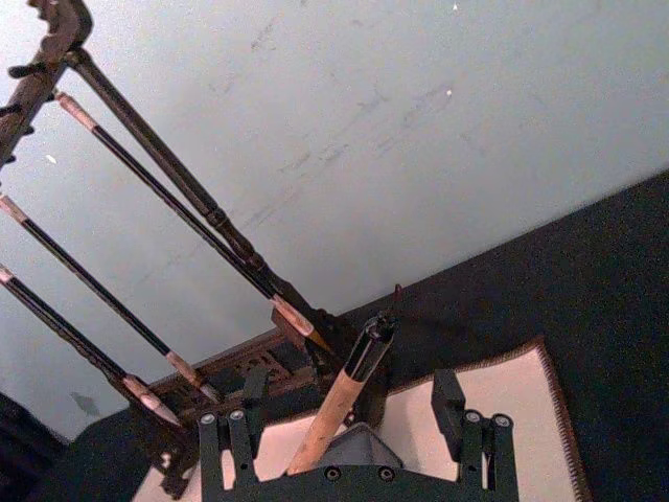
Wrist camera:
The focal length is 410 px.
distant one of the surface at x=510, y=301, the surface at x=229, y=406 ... surface at x=229, y=406
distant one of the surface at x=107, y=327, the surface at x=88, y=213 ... surface at x=107, y=327
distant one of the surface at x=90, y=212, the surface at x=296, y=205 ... surface at x=90, y=212
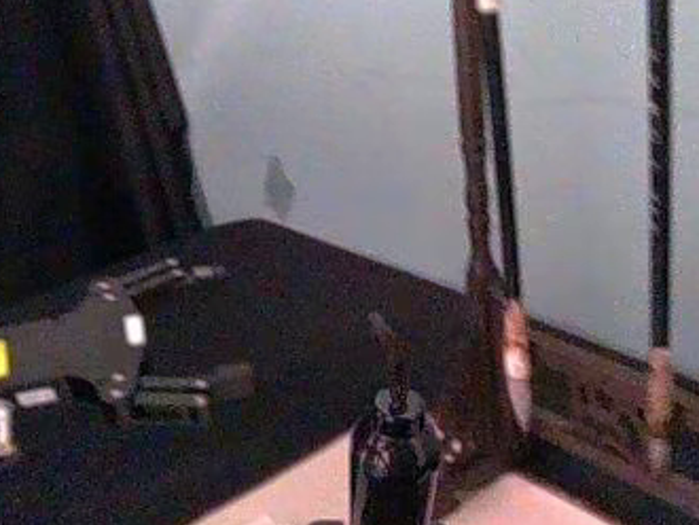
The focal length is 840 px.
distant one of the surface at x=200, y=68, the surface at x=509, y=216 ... surface at x=200, y=68
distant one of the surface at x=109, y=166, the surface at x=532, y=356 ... surface at x=109, y=166
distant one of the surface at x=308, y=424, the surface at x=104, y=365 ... surface at x=308, y=424
